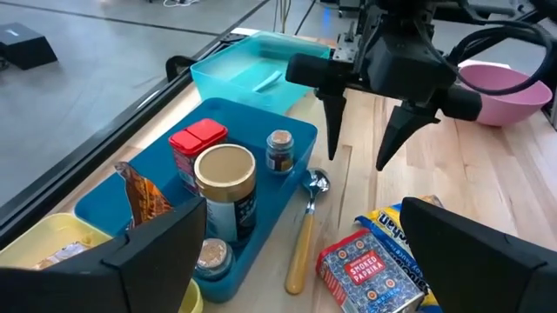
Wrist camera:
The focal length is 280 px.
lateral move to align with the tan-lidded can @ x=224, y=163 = left 2.6 inches
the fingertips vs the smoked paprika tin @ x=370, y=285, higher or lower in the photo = higher
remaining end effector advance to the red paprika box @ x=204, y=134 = 9.6 inches
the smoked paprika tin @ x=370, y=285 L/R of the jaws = right
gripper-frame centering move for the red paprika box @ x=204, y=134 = left 4.2 inches, then down 1.4 inches
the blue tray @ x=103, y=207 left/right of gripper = left
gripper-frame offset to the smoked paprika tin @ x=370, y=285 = right 2.8 inches, then down 5.7 inches, then forward 4.3 inches
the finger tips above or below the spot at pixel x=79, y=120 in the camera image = below
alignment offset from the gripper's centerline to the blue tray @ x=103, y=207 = left 8.4 inches, then down 4.1 inches
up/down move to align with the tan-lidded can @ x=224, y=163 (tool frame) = down 1.7 inches
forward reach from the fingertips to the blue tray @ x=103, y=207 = 7.2 inches
